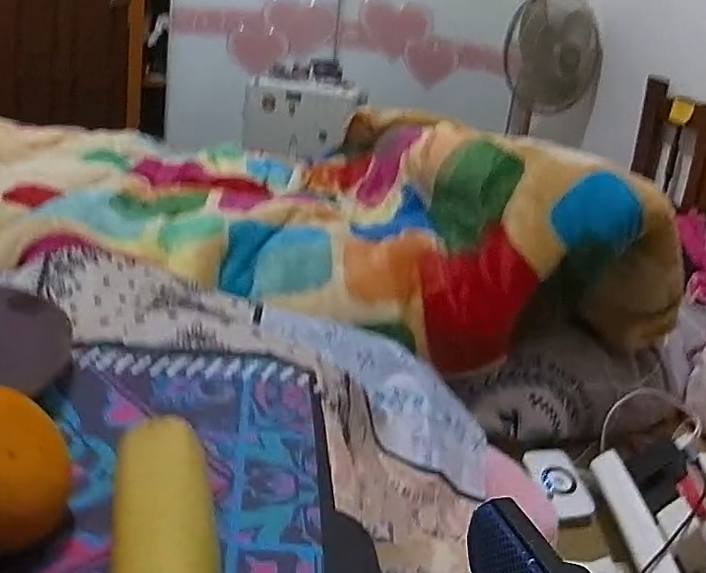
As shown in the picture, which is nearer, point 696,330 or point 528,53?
point 696,330

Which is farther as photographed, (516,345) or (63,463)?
(516,345)

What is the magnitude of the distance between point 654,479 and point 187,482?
1.682ft

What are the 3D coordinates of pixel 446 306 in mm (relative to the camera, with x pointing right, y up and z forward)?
(95, -19, 578)

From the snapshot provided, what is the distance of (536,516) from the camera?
444 mm

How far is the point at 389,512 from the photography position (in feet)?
1.331

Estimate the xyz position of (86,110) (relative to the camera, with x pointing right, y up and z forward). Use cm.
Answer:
(-121.3, 86.8, 240.4)

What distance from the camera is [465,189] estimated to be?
697 millimetres

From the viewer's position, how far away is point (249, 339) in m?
0.331

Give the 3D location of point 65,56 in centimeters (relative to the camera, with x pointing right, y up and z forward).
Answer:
(-128.0, 112.8, 229.5)

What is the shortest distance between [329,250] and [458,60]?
5.677ft

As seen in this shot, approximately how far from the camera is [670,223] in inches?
21.56

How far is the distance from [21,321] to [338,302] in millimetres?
318

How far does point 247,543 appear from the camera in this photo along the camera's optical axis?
0.633 feet

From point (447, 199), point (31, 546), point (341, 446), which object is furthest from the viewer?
point (447, 199)

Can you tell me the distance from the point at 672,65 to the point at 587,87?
1.229 feet

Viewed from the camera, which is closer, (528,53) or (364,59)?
(528,53)

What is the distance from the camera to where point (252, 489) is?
0.220 metres

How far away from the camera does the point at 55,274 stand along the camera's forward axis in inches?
17.28

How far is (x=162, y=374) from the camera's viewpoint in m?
0.291

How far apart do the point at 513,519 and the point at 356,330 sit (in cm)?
44.7

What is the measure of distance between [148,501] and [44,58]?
9.065 ft

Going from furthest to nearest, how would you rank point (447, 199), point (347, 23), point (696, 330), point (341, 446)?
point (347, 23)
point (696, 330)
point (447, 199)
point (341, 446)
